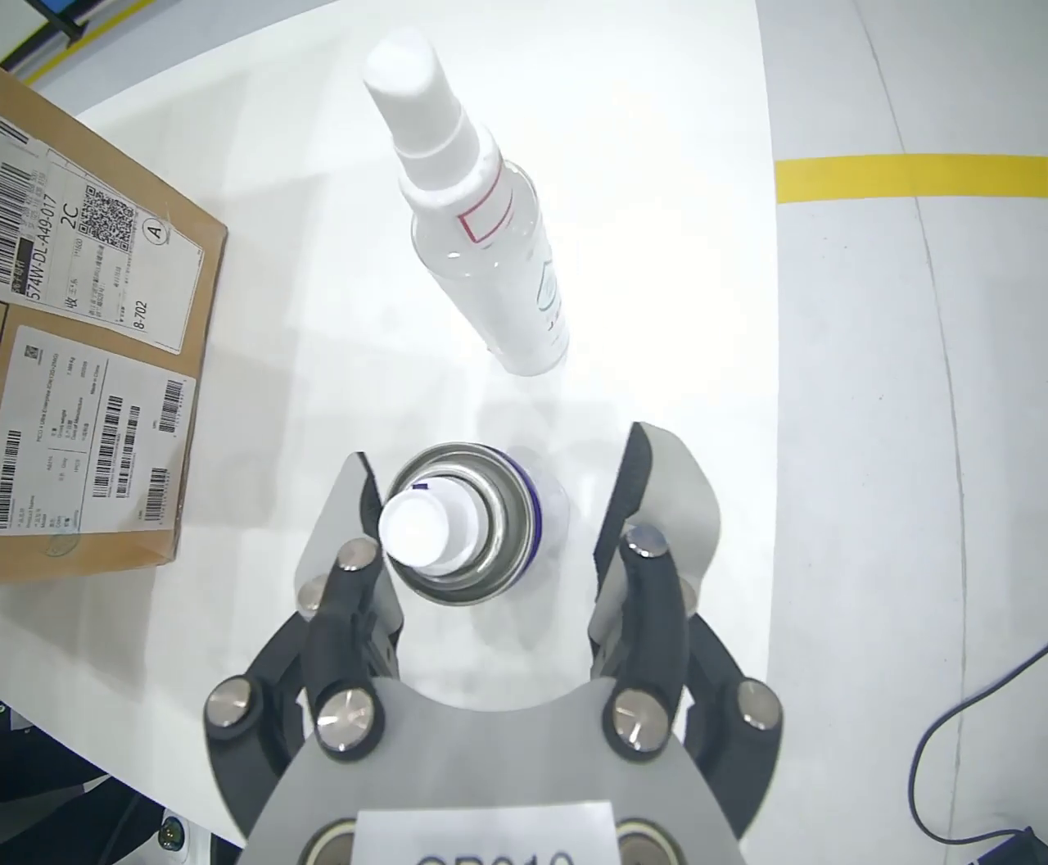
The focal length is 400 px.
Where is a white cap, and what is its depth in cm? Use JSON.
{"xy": [435, 136], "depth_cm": 8.0}
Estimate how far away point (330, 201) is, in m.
0.25
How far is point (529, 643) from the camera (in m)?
0.19
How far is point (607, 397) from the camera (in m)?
0.19
